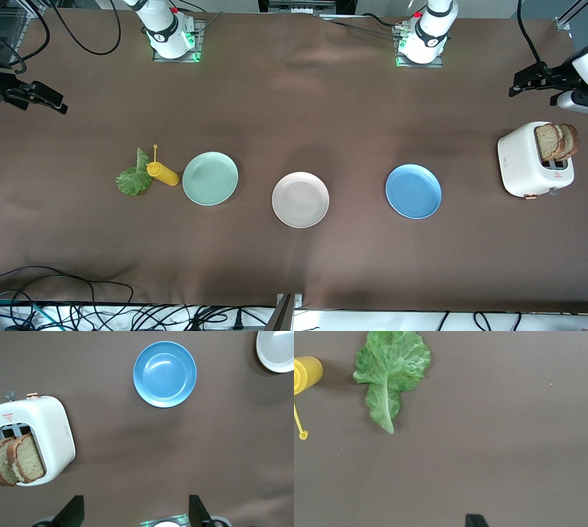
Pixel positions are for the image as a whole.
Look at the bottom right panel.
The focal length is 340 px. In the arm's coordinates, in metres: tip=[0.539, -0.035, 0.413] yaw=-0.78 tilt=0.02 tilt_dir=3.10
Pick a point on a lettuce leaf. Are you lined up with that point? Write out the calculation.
Lettuce leaf: at (390, 370)
Spot straight below the gripper: (385, 403)
Error right in the image ≈ 0.008 m
Error up in the image ≈ 0.053 m
Image right, in the arm's axes = (cos(yaw), sin(yaw)) = (cos(-0.78), sin(-0.78)) = (0.711, -0.703)
Image up, in the arm's axes = (-sin(yaw), cos(yaw)) = (0.703, 0.711)
Move = error right × image right + error up × image up = 0.008 × (0.711, -0.703) + 0.053 × (0.703, 0.711) = (0.043, 0.032) m
New position = tip + move = (0.539, -0.035) + (0.043, 0.032) = (0.582, -0.003) m
Length of the move = √(0.043² + 0.032²) = 0.054 m
Lined up (within 0.02 m)? 0.054 ≥ 0.02, so no
